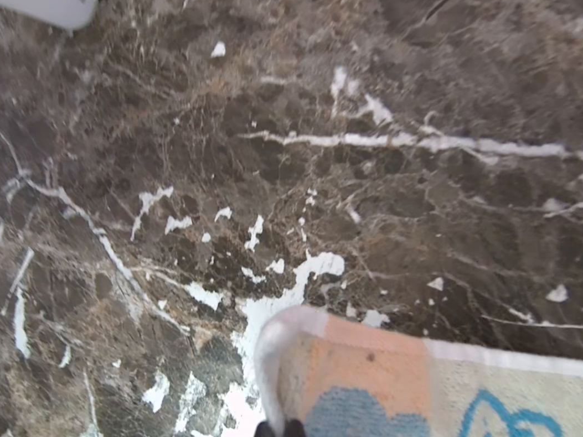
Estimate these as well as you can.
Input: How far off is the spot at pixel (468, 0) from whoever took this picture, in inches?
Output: Maybe 8.0 inches.
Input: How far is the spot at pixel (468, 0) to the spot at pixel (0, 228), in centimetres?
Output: Roughly 35.8 centimetres.
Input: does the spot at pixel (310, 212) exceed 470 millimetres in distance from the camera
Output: no
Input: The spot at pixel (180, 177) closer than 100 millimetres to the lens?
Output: no
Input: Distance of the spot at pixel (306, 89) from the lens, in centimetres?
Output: Its depth is about 22.5 centimetres.
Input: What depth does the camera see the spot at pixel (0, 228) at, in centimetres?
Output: I'd estimate 29.0 centimetres.
